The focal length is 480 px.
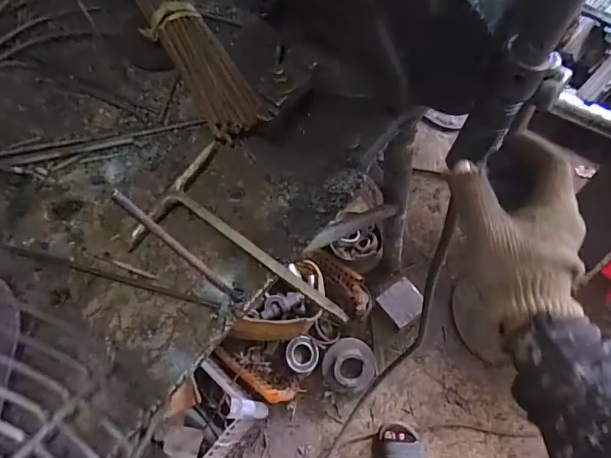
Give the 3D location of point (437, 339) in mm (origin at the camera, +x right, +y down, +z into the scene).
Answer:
(351, 295, 1246)

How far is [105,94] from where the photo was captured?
1.807 ft

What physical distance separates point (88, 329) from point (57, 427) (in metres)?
0.085

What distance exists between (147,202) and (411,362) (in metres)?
0.945

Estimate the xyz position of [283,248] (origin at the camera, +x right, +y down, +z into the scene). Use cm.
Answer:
(-2.0, 1.8, 44.9)

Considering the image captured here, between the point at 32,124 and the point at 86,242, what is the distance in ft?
0.531

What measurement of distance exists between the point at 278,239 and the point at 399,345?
87.7cm

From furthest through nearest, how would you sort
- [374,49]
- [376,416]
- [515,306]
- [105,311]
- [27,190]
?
[376,416]
[27,190]
[105,311]
[374,49]
[515,306]

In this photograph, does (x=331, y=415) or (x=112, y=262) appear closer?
(x=112, y=262)

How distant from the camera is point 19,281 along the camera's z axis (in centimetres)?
47.8

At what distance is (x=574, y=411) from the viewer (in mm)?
288

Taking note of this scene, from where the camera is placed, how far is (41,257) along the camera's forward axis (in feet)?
1.584

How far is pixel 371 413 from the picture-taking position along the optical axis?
3.944 feet

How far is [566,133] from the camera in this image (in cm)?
154.0

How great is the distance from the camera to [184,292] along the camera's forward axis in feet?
1.465

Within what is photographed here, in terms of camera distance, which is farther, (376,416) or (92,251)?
(376,416)

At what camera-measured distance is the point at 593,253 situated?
1.187 meters

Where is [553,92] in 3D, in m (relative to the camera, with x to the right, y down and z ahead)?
(0.187, -0.103, 0.345)

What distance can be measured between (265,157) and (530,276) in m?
0.285

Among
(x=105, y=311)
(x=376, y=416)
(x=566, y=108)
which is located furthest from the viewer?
(x=566, y=108)

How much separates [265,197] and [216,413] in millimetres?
765

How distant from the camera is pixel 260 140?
19.40 inches

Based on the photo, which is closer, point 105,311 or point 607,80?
point 105,311
